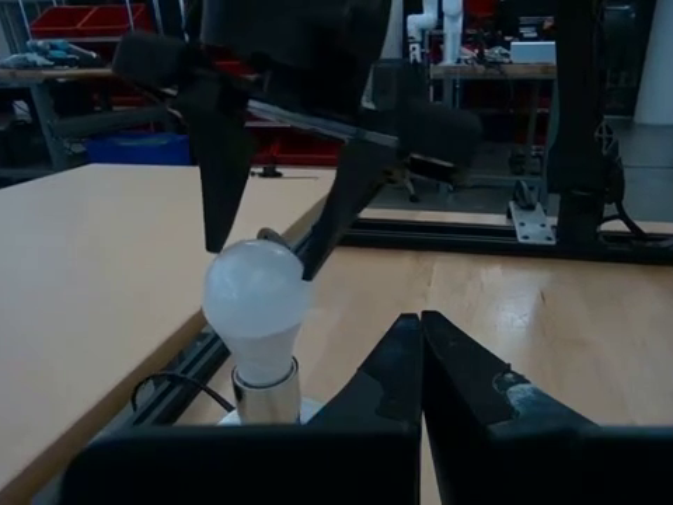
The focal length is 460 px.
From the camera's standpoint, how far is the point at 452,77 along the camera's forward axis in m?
2.343

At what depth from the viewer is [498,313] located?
1.556 ft

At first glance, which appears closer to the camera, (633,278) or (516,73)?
(633,278)

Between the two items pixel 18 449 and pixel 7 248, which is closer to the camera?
pixel 18 449

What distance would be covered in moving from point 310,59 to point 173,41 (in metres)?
0.103

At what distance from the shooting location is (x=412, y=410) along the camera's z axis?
2.40 inches

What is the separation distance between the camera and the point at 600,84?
1.554 ft

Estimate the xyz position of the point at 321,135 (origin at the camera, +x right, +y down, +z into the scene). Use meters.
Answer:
(-0.008, -0.065, 0.257)

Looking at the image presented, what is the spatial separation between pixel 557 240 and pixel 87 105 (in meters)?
3.892

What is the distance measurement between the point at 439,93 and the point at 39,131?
8.584 ft

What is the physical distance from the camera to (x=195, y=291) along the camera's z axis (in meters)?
0.548

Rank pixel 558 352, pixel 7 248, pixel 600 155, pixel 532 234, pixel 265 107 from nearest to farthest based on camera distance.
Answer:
pixel 265 107
pixel 558 352
pixel 600 155
pixel 532 234
pixel 7 248

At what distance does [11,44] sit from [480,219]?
6331mm

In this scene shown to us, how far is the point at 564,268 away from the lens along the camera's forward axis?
56.1 cm

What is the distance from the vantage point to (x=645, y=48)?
5083mm

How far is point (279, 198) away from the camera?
0.903 meters

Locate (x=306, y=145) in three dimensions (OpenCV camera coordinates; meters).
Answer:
(-0.220, -0.812, 3.486)

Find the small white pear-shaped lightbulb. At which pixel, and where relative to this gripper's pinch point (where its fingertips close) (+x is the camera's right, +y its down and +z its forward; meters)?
(255, 299), offset (-0.066, 0.006, 0.150)
